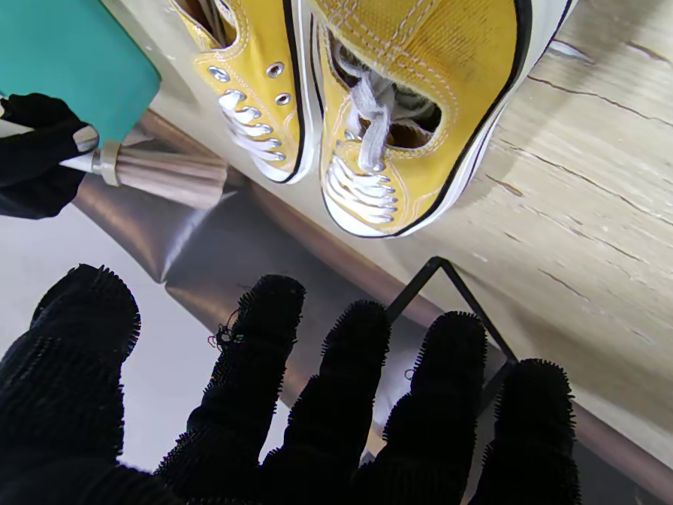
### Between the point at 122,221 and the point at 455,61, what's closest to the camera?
point at 455,61

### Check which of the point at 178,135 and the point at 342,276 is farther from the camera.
point at 178,135

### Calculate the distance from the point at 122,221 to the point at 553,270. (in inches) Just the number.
23.9

